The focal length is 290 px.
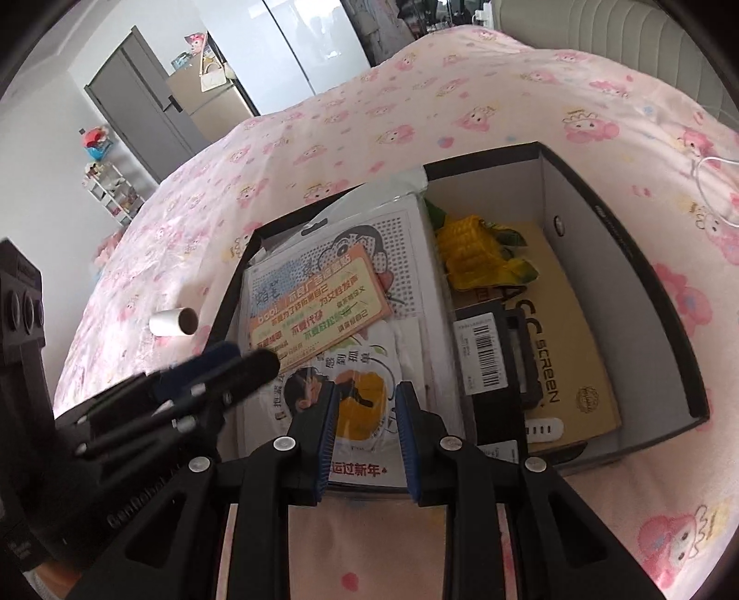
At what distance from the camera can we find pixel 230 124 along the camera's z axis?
1.531 metres

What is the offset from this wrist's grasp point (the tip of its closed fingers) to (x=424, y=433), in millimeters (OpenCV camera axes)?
(18, 1, -44)

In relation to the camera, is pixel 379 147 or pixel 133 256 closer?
pixel 379 147

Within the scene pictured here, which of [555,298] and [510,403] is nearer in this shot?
[510,403]

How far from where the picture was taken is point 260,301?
0.227 m

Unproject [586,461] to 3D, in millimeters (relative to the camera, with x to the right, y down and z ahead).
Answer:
(155, 101, 134)

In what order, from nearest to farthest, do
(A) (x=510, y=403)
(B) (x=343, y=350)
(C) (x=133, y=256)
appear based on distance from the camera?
(A) (x=510, y=403) → (B) (x=343, y=350) → (C) (x=133, y=256)

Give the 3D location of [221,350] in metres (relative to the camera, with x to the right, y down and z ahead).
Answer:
(-0.085, 0.020, 0.152)

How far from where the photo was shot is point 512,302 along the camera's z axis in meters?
0.203

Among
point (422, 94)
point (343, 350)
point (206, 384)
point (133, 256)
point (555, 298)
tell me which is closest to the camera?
point (206, 384)

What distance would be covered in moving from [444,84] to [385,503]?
0.770 meters

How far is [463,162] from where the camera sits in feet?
0.683

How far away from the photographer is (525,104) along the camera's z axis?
30.3 cm

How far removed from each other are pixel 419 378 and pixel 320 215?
6.21 inches

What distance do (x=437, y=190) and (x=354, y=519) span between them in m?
0.285

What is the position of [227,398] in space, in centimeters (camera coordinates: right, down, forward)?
(-5.9, 3.5, 10.8)

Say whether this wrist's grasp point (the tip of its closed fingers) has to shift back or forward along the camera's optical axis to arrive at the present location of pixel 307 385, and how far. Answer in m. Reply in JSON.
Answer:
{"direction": "forward", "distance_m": 0.041}

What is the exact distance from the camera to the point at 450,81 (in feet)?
1.546

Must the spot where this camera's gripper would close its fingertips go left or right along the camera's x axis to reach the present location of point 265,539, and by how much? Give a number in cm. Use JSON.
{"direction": "left", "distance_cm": 2.2}

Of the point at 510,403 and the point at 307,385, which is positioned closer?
the point at 510,403

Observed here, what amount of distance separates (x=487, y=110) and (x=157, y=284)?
724mm

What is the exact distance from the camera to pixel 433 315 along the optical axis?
14.8cm

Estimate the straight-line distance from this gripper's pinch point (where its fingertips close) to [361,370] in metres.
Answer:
0.027

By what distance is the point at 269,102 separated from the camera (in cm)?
140.2

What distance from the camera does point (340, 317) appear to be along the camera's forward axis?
6.78 inches

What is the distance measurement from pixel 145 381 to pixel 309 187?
17.14 inches

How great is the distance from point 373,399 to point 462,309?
0.232ft
